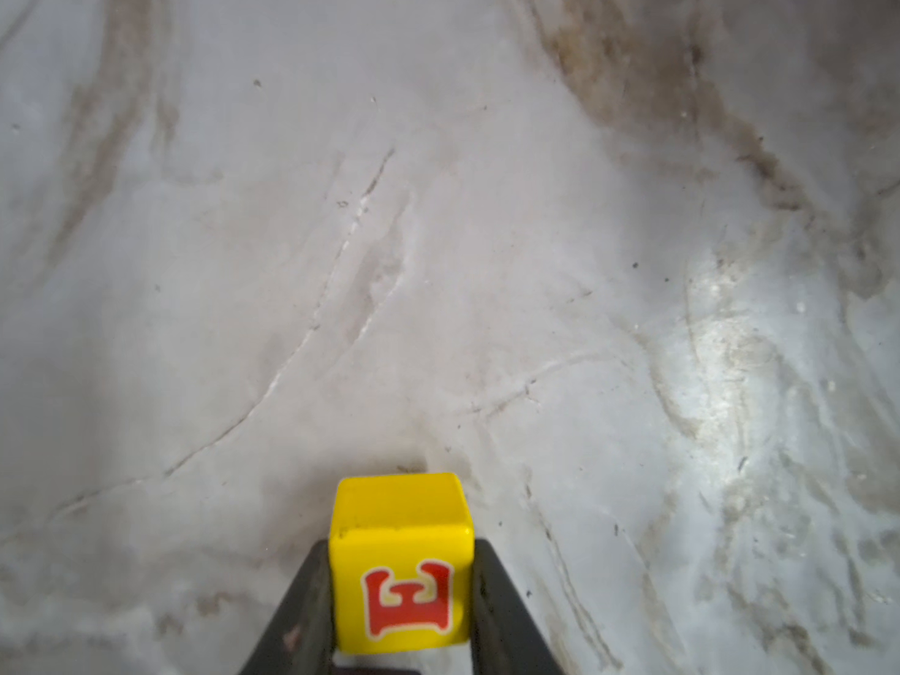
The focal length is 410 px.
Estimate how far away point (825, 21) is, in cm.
10.0
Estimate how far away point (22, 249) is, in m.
0.105
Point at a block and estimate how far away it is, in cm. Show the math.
Position in the image: (400, 529)
Edge pixels: (330, 568), (472, 558)
Size in the image = √((472 − 330)² + (568 − 558)²) = 142 px
Real size ≈ 2.9 cm
Depth = focal length × real size / size in the image = 410 × 2.9 / 142 = 8.4 cm
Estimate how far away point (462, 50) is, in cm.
10.1
